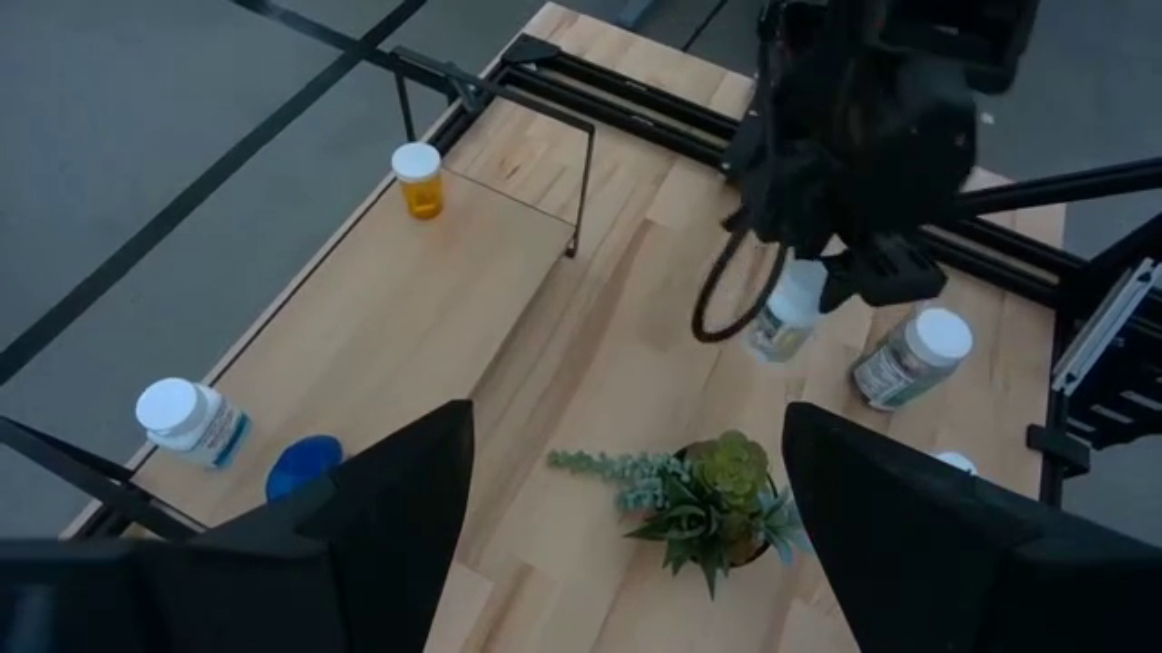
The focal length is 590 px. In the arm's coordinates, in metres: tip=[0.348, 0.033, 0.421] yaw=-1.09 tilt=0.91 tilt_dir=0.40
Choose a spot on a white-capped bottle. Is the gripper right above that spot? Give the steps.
White-capped bottle: pixel (187, 416)
Where the gripper would land: (546, 638)
Offset right in the image: about -0.259 m
Offset up in the image: about 0.125 m
Image right, in the arm's axes = (cos(yaw), sin(yaw)) = (cos(-1.09), sin(-1.09)) = (0.462, -0.887)
Image up, in the arm's axes = (-sin(yaw), cos(yaw)) = (0.887, 0.462)
Move = offset right * image right + offset up * image up = -0.259 * (0.462, -0.887) + 0.125 * (0.887, 0.462) = (-0.009, 0.287) m
New position = tip + move = (0.348, 0.033) + (-0.009, 0.287) = (0.339, 0.320) m
Distance to move = sqrt((-0.009)^2 + 0.287^2) = 0.287 m
Lined up (within 0.02 m)? 0.287 >= 0.02, so no
